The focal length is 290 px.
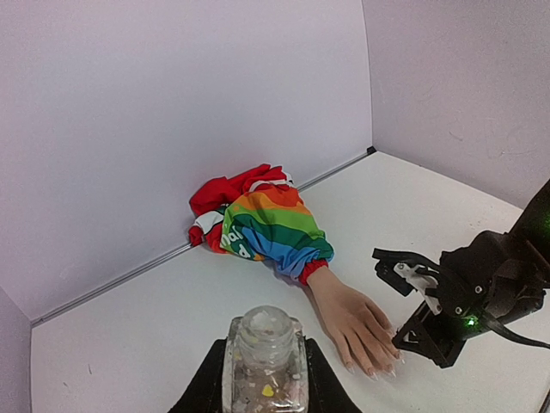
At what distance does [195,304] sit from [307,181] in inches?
19.08

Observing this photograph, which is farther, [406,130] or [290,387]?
[406,130]

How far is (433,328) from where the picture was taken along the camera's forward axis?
9.86 inches

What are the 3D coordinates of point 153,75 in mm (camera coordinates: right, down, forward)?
(-225, -247, 511)

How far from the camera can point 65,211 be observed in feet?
1.662

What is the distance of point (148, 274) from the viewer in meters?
0.599

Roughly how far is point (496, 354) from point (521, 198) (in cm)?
45.8

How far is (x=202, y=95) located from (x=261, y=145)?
0.202 metres

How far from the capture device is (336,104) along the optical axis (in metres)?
0.801

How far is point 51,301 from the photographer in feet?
1.783

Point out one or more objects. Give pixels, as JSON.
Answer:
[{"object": "small clear glass bottle", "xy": [265, 361]}]

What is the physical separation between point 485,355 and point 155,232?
688mm

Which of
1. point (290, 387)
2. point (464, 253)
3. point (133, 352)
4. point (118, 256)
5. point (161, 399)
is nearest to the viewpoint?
point (290, 387)

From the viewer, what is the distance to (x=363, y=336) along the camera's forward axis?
373 mm

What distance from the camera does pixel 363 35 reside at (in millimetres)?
756

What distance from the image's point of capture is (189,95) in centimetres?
56.8

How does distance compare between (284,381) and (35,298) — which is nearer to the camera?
(284,381)

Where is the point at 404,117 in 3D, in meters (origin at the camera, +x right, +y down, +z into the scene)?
(0.412, -0.252, 0.792)
